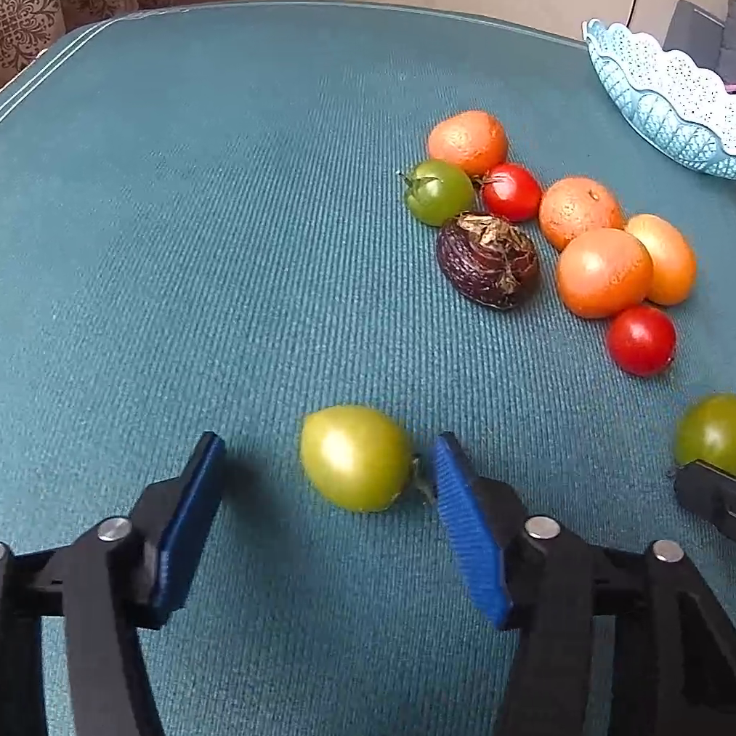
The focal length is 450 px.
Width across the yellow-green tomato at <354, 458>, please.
29mm
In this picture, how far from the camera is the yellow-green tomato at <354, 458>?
105mm
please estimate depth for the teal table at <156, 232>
175mm
